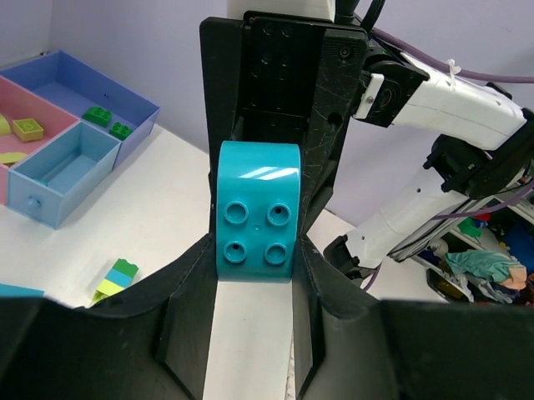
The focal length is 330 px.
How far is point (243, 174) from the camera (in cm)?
11.7
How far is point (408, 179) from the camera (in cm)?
80.5
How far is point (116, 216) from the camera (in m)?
0.542
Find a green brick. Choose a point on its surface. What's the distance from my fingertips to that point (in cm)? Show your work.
Where the fingertips would meet: pixel (251, 242), depth ≈ 14.9 cm
Green brick: pixel (98, 116), depth ≈ 65.2 cm
Ahead = object depth - fingertip depth = 65.2 - 14.9 = 50.3 cm
Right of the fingertips ≈ -32.7 cm
Down from the fingertips ≈ -19.6 cm
Distance = sqrt(ahead^2 + right^2 + down^2) = sqrt(50.3^2 + (-32.7)^2 + (-19.6)^2) = 63.1 cm
